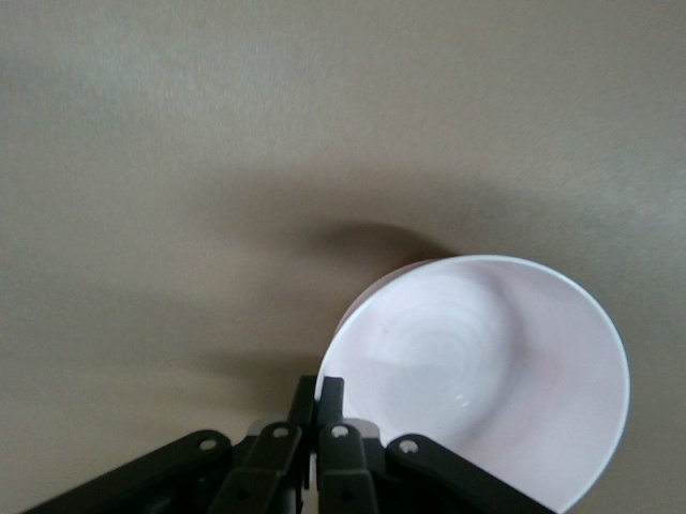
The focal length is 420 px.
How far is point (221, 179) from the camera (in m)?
0.170
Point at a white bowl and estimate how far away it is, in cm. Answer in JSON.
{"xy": [485, 353], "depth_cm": 19.0}
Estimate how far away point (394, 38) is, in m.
0.161
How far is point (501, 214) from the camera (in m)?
0.179
